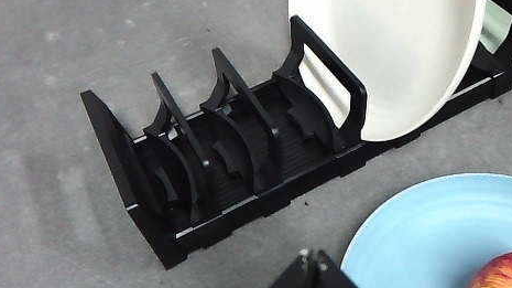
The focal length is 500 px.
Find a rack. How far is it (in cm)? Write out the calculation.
Position in the image: (188, 173)
Edge pixels: (294, 16), (368, 159)
Size in the image = sqrt((368 - 294)^2 + (159 - 16)^2) = 161 px
Physical size ≈ 13.1 cm
Distance from the camera = focal length * physical size / size in the image = 500 * 13.1 / 161 = 40.7 cm
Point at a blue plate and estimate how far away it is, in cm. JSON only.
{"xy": [416, 253], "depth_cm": 35.1}
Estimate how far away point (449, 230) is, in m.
0.359
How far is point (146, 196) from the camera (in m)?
0.340
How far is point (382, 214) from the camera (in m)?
0.356
